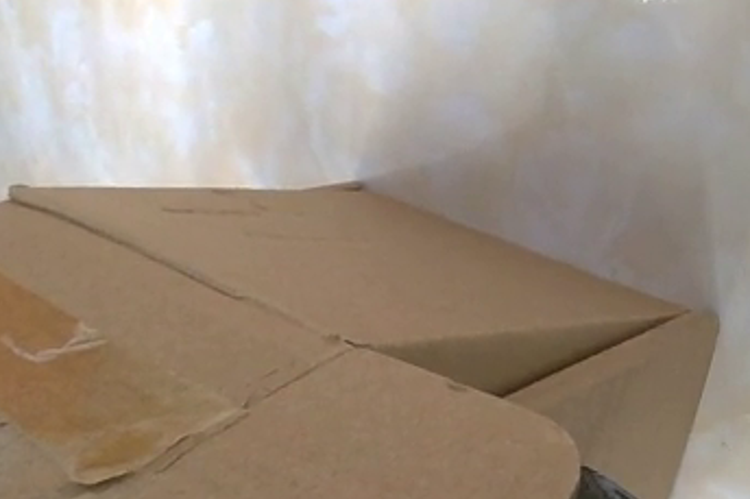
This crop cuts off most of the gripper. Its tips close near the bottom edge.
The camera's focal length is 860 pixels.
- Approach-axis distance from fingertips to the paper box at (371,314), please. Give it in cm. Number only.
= 1.0
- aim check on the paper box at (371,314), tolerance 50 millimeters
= yes
